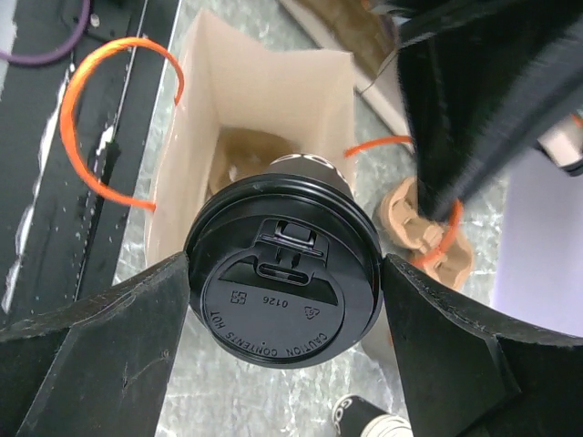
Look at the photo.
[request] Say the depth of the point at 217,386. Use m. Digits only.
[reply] 0.503
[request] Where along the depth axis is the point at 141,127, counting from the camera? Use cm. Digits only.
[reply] 46.7
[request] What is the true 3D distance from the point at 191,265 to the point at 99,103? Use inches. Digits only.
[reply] 15.7
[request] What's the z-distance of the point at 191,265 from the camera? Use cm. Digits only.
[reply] 14.3
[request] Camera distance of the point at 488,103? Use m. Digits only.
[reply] 0.125
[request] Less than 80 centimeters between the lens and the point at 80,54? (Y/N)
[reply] Y
